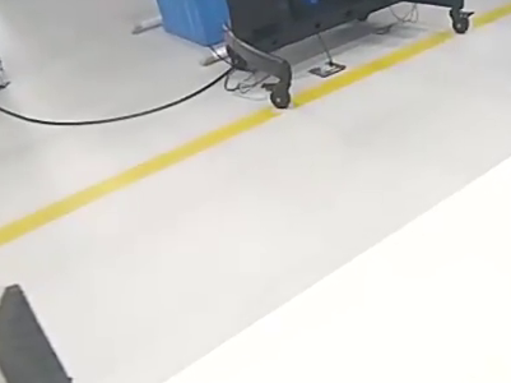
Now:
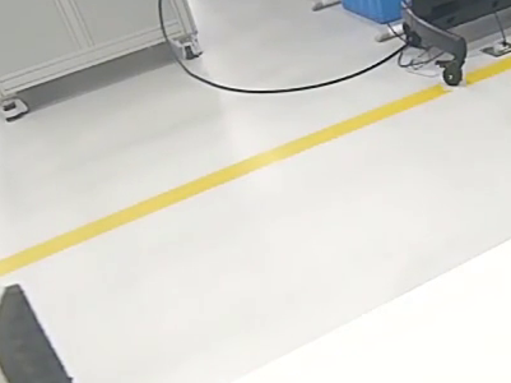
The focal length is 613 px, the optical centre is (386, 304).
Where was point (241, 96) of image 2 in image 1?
[56, 128]
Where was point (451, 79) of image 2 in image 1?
[279, 102]
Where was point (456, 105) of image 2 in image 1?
[287, 127]
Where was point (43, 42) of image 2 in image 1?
out of view
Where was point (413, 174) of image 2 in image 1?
[246, 202]
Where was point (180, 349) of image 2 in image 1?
out of view
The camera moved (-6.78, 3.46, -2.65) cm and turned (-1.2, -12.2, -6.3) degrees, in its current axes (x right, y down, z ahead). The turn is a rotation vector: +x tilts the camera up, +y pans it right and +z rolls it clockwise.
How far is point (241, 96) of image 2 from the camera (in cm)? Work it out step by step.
Same point in image 1: (56, 128)
Lens distortion: too large to triangulate
Depth by eye ≈ 246.3 cm
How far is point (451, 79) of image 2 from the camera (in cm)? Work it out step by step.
Same point in image 1: (279, 102)
Lens distortion: small
Without the rotation = (279, 102) rotated by (1.2, 12.2, 6.3) degrees = (433, 86)
Parallax in x = 433 - 451 = -18 px
Pixels from centre = 433 - 386 = 47 px
Depth = (focal length * move right - pixels from centre * move ahead) / parallax = (613 * (-6.78) - 47 * (-2.65)) / (-18) = (-4156.14 - (-124.55)) / (-18) = -4031.59 / (-18) = 224.0 cm
